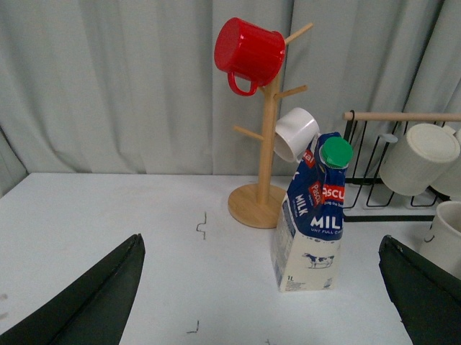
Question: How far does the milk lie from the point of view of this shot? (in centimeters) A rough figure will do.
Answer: 30 cm

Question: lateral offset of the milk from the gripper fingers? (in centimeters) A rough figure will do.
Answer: right: 8 cm

